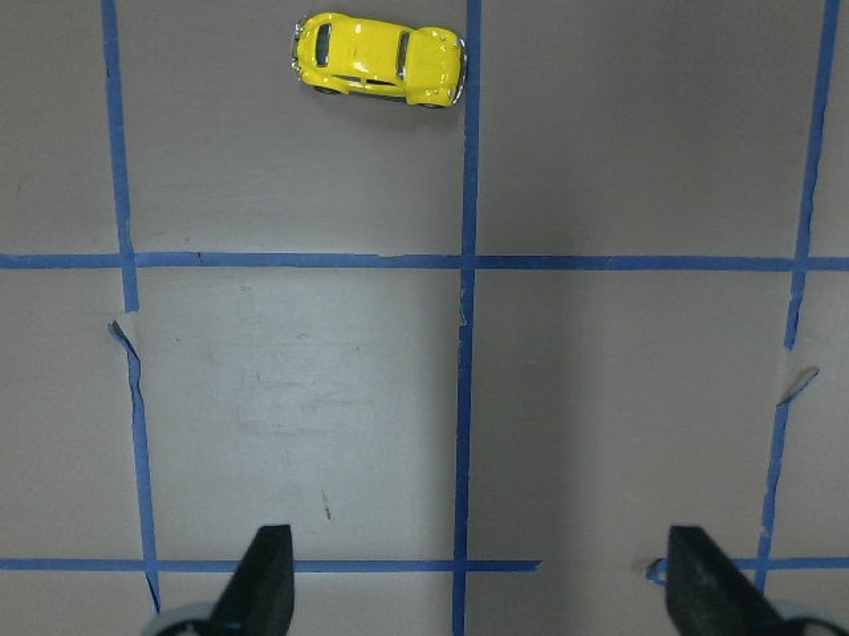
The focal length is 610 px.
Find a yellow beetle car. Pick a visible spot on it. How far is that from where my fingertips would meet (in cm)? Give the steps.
Where the fingertips would meet: pixel (475, 540), depth ≈ 16.0 cm
Yellow beetle car: pixel (342, 53), depth ≈ 38.9 cm
Forward = object depth - fingertip depth = 38.9 - 16.0 = 22.9 cm
Right of the fingertips ≈ -6.7 cm
Down from the fingertips ≈ -22.6 cm
Distance = √(forward² + right² + down²) = √(22.9² + (-6.7)² + (-22.6)²) = 32.9 cm
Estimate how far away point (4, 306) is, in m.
0.440
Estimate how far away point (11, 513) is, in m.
0.470
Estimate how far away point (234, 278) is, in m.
0.440
